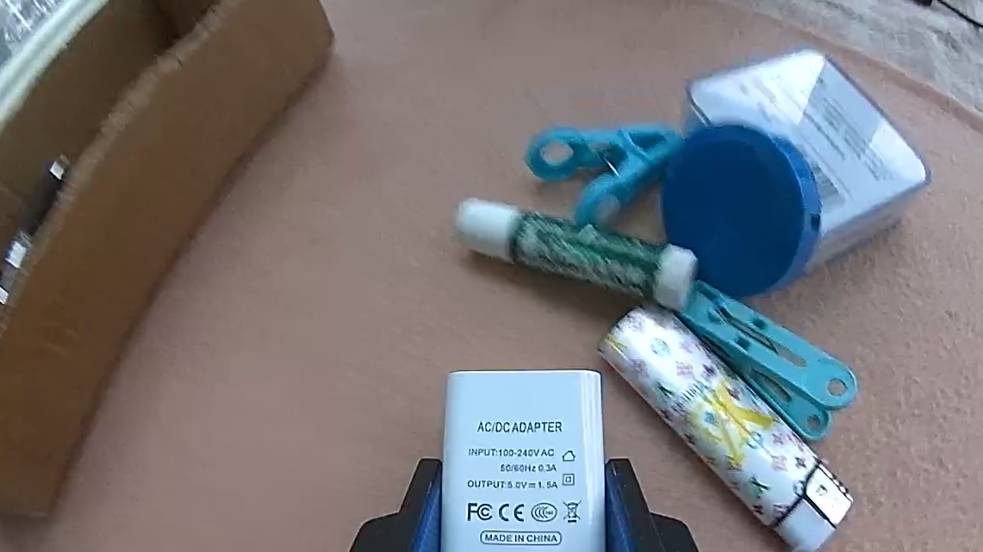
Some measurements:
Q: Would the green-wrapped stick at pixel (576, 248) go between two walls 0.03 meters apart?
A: Yep.
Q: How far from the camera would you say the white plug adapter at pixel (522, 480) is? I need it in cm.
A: 10.3 centimeters, roughly.
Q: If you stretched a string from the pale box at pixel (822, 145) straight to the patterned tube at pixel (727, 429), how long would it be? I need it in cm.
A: I get 9.5 centimeters.
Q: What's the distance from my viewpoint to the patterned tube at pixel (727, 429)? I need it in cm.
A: Around 12.7 centimeters.
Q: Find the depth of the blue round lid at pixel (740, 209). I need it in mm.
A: I'd estimate 131 millimeters.
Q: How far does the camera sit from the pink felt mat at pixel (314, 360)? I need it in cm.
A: 16.1 centimeters.
